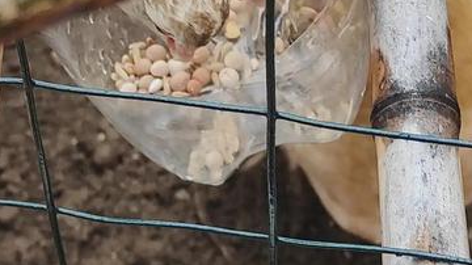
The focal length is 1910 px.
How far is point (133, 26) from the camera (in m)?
0.750
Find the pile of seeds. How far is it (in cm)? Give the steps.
Position in the image: (207, 58)
Edge pixels: (116, 87), (317, 16)
Size in pixels = sqrt((317 - 116)**2 + (87 - 16)**2) = 213 px
Real size ~ 8.1 cm
Depth = focal length * real size / size in pixels = 1910 * 8.1 / 213 = 72.6 cm
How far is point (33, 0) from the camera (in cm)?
38.5
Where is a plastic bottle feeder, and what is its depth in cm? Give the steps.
Position in the image: (243, 102)
Edge pixels: (75, 81), (369, 42)
Size in pixels = sqrt((369 - 75)**2 + (81 - 42)**2) = 297 px
Real size ~ 11.1 cm
Depth = focal length * real size / size in pixels = 1910 * 11.1 / 297 = 71.4 cm
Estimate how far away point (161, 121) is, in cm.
71.3
